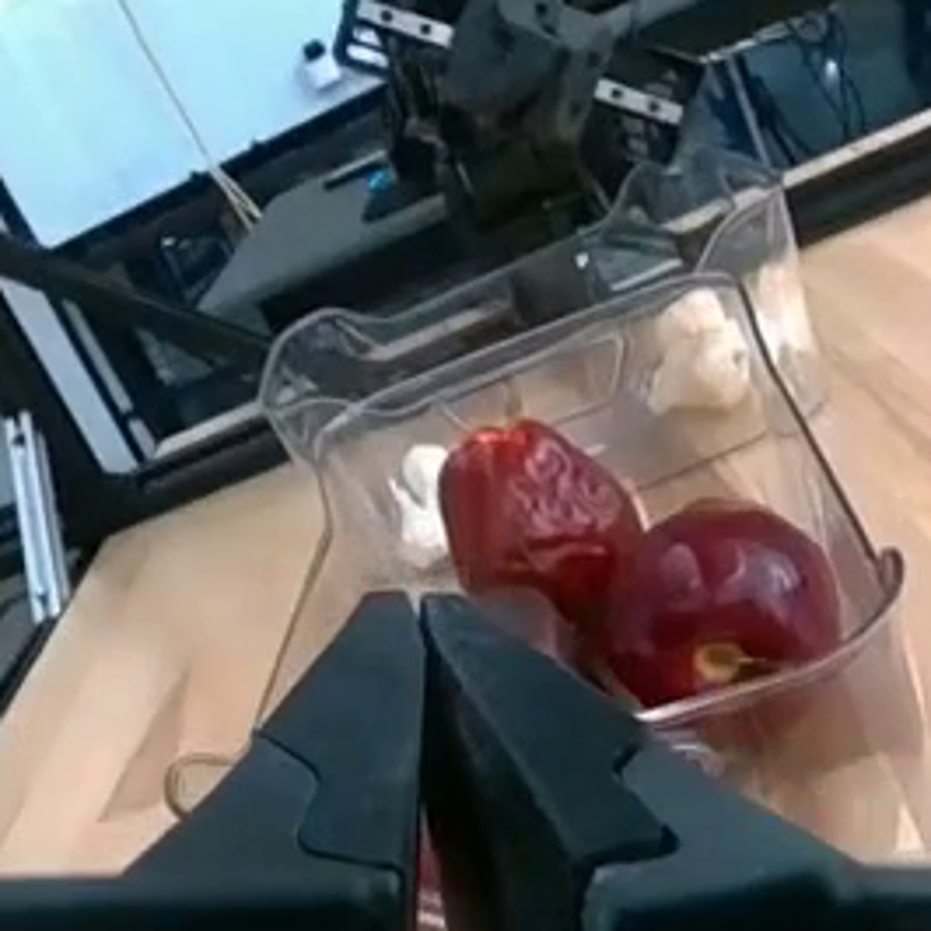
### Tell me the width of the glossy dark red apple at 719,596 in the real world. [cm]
6.6 centimetres

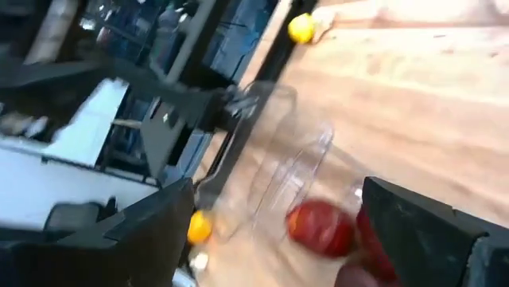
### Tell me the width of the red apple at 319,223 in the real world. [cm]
8.1 centimetres

